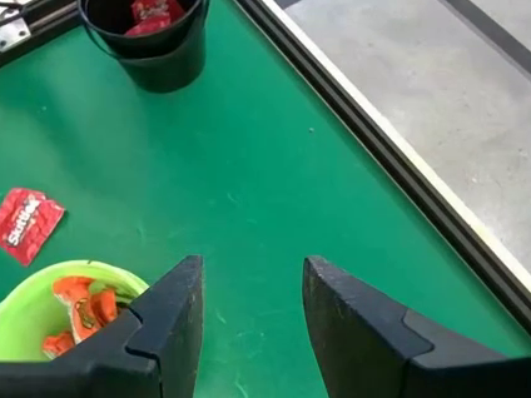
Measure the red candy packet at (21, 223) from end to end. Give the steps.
True size ≈ 7.8 cm
Endpoints: (5, 248), (43, 193)
Size in pixels = √((43 - 5)² + (248 - 193)²) = 67 px
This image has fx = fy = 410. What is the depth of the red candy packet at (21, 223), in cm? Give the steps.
Depth = focal length × true size / size in pixels = 410 × 7.8 / 67 = 47.7 cm
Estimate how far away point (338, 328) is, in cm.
8.3
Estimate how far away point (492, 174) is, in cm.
129.5
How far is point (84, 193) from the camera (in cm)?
49.5
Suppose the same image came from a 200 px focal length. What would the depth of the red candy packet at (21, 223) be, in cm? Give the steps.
Depth = focal length × true size / size in pixels = 200 × 7.8 / 67 = 23.3 cm
